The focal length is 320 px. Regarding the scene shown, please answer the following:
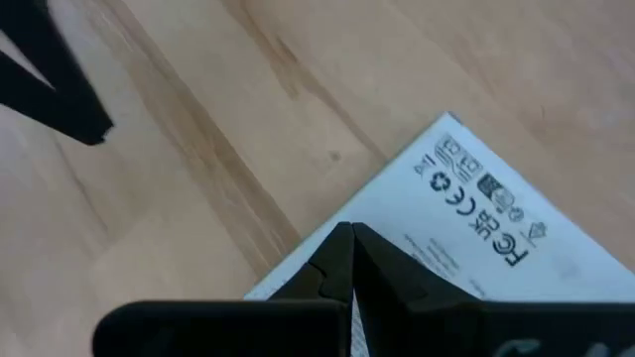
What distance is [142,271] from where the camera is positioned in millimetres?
148

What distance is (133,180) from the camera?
15.4 cm

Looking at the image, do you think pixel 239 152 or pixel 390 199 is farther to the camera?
pixel 239 152

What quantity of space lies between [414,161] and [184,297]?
11.4cm

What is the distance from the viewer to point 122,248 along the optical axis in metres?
0.152

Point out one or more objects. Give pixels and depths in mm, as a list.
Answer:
- packet (476, 238): 107 mm

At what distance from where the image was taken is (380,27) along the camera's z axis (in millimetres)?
139

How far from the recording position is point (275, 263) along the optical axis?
0.136 meters

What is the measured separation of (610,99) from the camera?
118 mm

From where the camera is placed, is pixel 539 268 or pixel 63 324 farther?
pixel 63 324

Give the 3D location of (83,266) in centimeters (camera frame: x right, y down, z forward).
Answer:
(-11.4, 4.1, 15.5)

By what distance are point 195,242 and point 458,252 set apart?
10.9cm

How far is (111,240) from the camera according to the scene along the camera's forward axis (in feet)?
0.503

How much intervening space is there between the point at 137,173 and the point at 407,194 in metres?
0.126

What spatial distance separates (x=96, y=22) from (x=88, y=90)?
10.3 centimetres

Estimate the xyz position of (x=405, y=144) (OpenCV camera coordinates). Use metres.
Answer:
(0.035, -0.015, 0.131)

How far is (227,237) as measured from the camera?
0.142 metres

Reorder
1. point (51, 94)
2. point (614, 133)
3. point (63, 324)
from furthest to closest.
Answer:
point (63, 324) > point (614, 133) > point (51, 94)
